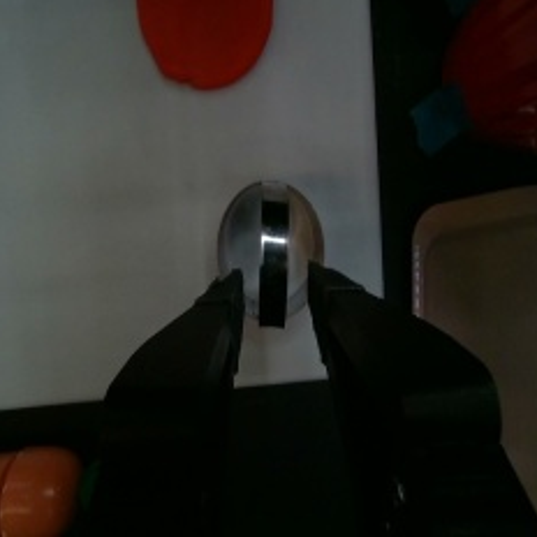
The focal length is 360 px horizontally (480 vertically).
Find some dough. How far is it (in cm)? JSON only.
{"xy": [202, 5], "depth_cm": 21.1}
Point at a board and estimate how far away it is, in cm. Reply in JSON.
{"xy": [100, 223], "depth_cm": 22.7}
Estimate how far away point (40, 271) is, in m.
0.23
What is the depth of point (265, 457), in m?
0.23
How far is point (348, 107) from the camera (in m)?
0.22
